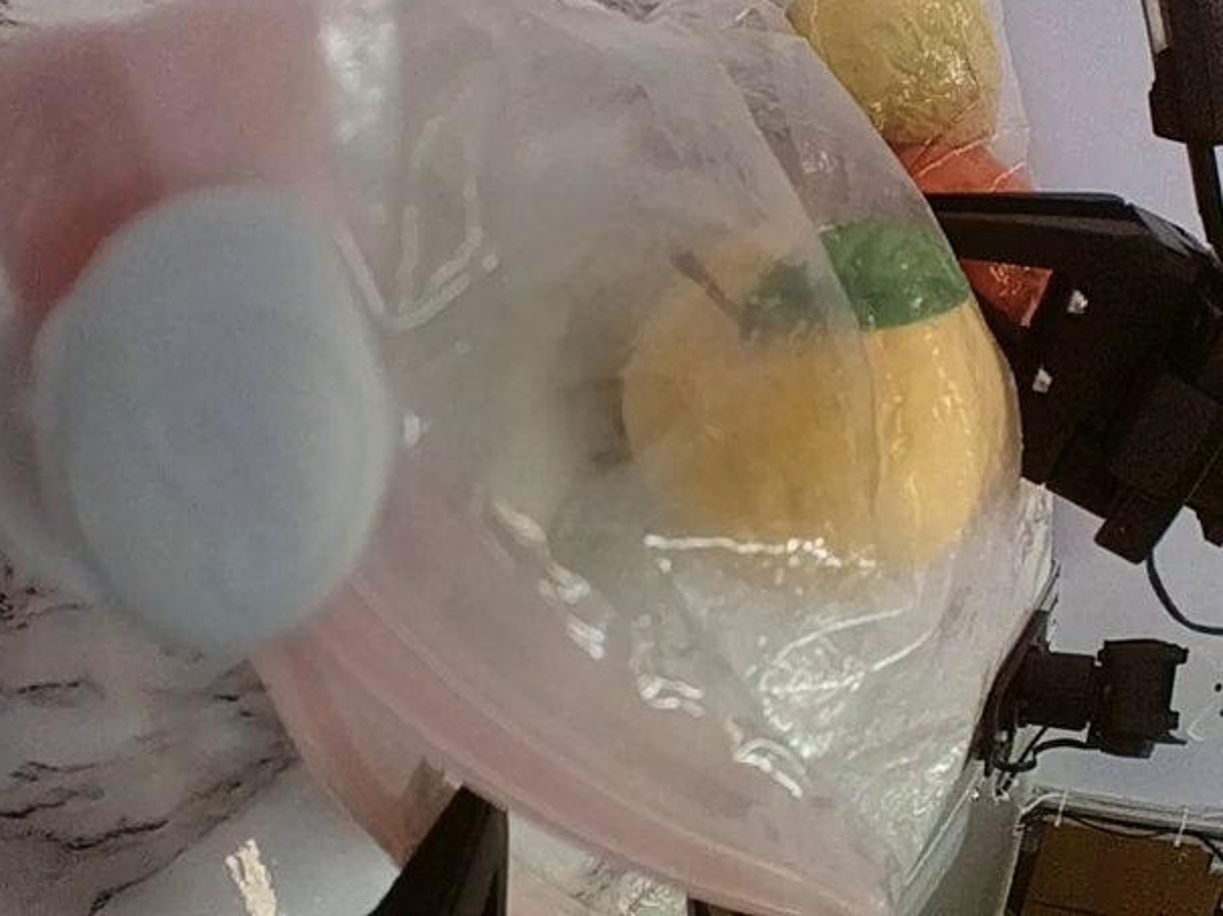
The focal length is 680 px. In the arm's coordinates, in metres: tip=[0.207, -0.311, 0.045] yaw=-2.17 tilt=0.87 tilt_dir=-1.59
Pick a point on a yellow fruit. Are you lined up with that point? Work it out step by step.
Yellow fruit: pixel (892, 17)
Going straight down, the gripper lands at: (493, 749)
Error right in the picture ≈ 0.129 m
Error up in the picture ≈ 0.191 m
Picture right, in the arm's axes = (cos(yaw), sin(yaw)) = (cos(-2.17), sin(-2.17)) = (-0.564, -0.826)
Picture up, in the arm's axes = (-sin(yaw), cos(yaw)) = (0.826, -0.564)
Move = error right × picture right + error up × picture up = 0.129 × (-0.564, -0.826) + 0.191 × (0.826, -0.564) = (0.085, -0.214) m
Goal = tip + move = (0.207, -0.311) + (0.085, -0.214) = (0.292, -0.525) m
Distance to move = √(0.085² + (-0.214)²) = 0.230 m
Lined up (within 0.02 m)? 0.230 ≥ 0.02, so no
